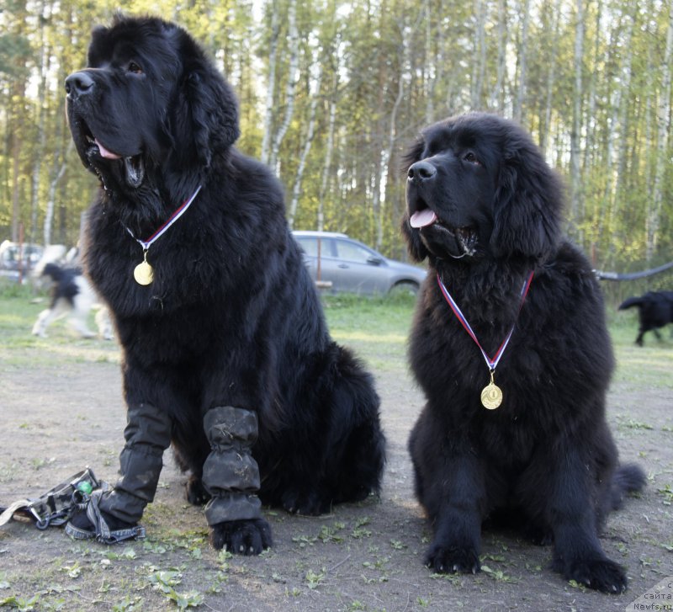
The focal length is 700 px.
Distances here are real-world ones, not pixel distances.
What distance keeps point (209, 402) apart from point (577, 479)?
1.46 metres

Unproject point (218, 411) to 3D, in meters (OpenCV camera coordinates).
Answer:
(-0.47, 0.42, 2.78)

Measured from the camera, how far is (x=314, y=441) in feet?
10.9

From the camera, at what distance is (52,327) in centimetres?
1170

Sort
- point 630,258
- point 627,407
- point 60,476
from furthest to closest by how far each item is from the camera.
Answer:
point 630,258
point 627,407
point 60,476

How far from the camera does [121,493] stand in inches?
110

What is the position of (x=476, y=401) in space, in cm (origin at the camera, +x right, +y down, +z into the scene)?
(55, 38, 276)

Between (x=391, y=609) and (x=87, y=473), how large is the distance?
1.49 m

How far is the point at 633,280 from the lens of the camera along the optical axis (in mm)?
15898

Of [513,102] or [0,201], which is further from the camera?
[0,201]

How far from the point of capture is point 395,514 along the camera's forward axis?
337cm

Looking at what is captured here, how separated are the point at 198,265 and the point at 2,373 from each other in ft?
16.6

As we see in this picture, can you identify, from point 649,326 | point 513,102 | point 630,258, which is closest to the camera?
point 649,326

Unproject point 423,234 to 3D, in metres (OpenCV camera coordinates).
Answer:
(0.34, -0.28, 2.77)

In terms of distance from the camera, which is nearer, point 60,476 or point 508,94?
point 60,476

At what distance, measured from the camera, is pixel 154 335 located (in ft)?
8.94

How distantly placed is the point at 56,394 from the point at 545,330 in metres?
4.61

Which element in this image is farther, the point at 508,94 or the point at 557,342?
the point at 508,94

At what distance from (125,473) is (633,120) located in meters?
23.0

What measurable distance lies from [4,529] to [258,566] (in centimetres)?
104

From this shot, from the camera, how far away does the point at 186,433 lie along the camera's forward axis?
293 centimetres

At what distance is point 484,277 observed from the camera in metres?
2.75

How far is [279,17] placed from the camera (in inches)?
778
